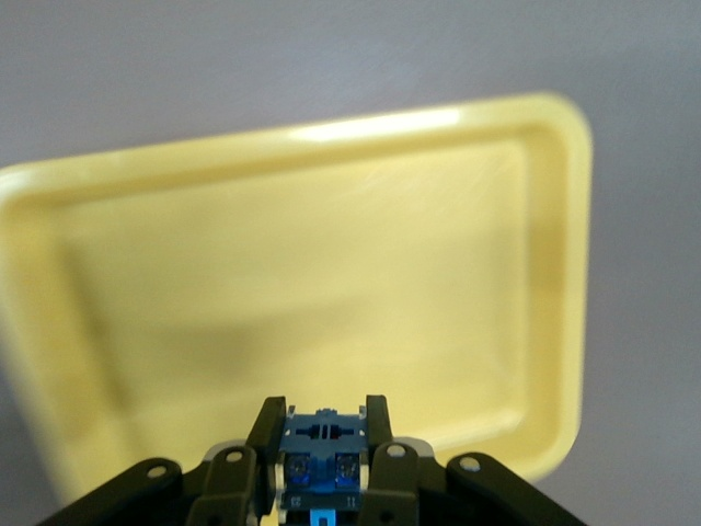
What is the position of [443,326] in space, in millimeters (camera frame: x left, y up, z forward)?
(-61, -41, 286)

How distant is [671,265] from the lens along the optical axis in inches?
11.78

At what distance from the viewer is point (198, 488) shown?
10.9 centimetres

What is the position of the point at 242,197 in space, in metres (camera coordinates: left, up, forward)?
(0.063, 0.038, 0.240)

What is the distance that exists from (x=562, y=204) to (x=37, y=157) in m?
0.29

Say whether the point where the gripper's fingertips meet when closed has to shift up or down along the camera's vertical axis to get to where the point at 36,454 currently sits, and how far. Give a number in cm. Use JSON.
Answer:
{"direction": "down", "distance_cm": 5.9}

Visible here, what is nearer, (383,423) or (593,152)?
(383,423)

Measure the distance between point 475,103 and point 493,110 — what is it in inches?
0.82

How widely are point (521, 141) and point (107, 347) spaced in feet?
0.91

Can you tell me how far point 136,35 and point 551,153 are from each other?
231 millimetres

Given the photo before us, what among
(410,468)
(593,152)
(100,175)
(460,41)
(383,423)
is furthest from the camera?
(593,152)

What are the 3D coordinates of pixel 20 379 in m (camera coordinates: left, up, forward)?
(0.196, -0.068, 0.248)

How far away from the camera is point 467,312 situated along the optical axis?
11.24 inches

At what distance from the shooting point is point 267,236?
249 millimetres

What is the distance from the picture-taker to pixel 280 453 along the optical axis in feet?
0.41

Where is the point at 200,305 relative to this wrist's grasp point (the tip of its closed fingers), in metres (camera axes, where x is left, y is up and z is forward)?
(0.080, 0.035, 0.090)

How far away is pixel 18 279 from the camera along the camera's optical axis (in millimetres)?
218

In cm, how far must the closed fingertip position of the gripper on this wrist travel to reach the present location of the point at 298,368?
11.6

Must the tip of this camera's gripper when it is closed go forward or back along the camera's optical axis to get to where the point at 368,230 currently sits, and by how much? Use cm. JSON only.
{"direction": "forward", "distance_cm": 9.4}

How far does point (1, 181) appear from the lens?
0.638ft

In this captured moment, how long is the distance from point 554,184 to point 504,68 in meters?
0.07

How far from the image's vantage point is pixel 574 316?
26.8 centimetres

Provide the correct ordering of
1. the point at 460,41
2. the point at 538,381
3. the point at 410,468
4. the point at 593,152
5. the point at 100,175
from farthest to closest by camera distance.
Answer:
the point at 538,381
the point at 593,152
the point at 460,41
the point at 100,175
the point at 410,468

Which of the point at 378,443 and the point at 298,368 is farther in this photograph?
the point at 298,368

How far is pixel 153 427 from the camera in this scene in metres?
0.27

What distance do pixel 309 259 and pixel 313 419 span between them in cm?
12.9

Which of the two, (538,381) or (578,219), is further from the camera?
(538,381)
